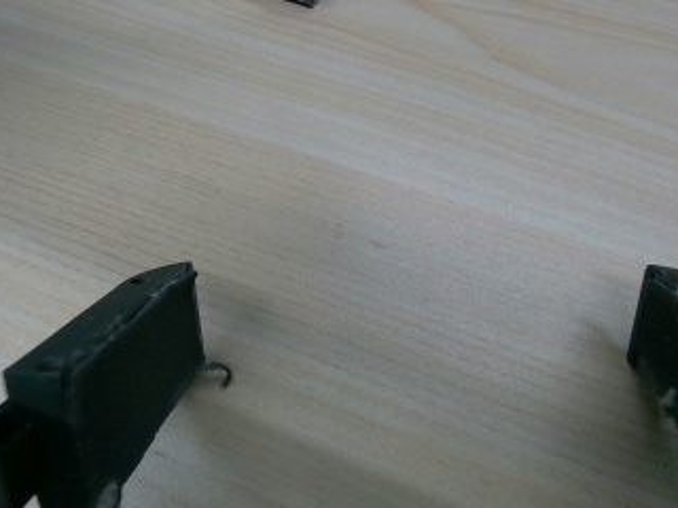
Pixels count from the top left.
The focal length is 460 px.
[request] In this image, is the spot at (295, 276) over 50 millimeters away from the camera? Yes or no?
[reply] yes
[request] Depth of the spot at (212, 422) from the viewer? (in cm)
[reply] Roughly 9.9 centimeters from the viewpoint.
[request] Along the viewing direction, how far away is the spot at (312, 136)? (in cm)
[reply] The camera is 13.0 centimeters from the spot at (312, 136).
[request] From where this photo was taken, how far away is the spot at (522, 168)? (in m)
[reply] It's about 0.122 meters away.
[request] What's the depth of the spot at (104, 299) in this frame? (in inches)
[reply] It's about 2.9 inches away.
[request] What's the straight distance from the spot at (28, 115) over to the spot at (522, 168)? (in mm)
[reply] Approximately 142 millimeters.
